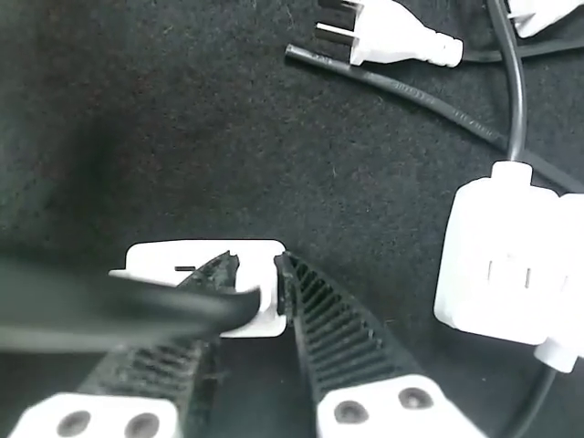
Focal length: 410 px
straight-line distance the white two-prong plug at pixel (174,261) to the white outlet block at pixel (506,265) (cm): 10
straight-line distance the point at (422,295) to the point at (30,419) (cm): 12
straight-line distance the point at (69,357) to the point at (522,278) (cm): 15
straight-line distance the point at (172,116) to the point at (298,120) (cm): 4
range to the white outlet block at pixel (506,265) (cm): 13
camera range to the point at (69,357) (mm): 144
